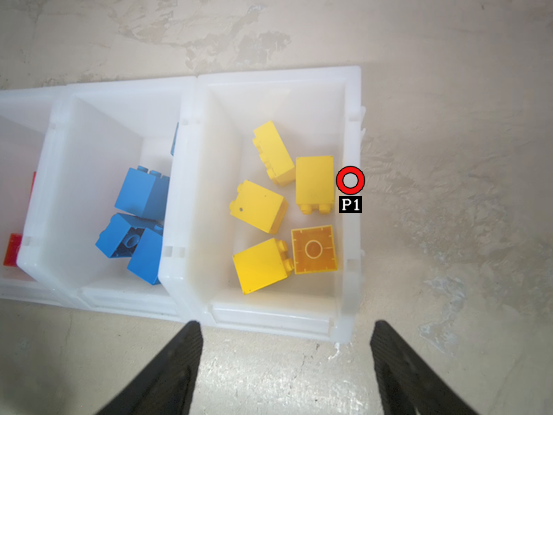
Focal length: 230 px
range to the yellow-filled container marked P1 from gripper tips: 0.093 meters
